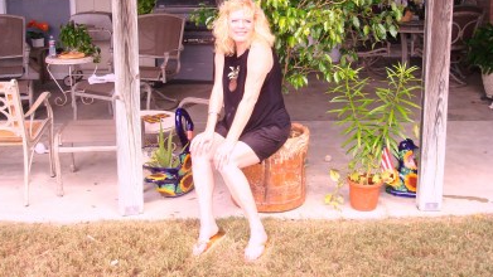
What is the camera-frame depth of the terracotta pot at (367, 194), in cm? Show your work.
Edge pixels: (348, 186), (382, 186)
True size across the line of sight ~ 19.6 cm
Size in pixels = 382 - 348 = 34 px
Focal length ~ 640 px
Depth = focal length * true size / size in pixels = 640 * 19.6 / 34 = 368.9 cm
